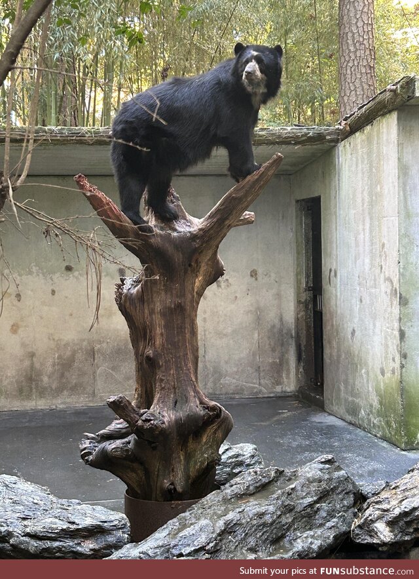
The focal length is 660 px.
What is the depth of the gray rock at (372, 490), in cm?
332.4
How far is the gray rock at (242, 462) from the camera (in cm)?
384.4
